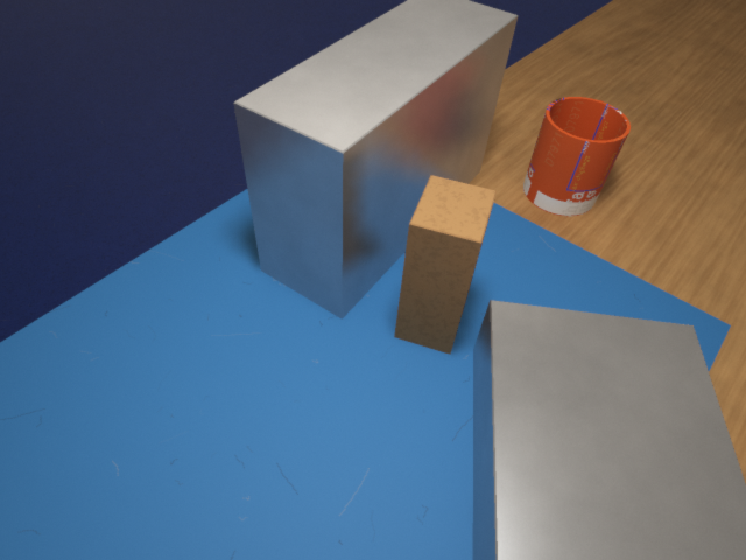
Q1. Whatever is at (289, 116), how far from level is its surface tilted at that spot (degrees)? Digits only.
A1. 0

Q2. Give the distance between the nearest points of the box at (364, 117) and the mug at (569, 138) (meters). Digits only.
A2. 0.043

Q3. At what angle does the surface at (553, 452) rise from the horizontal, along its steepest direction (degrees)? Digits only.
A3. 0

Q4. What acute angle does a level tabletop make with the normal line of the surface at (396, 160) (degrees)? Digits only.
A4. 0

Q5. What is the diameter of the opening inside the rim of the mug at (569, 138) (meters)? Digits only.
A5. 0.066

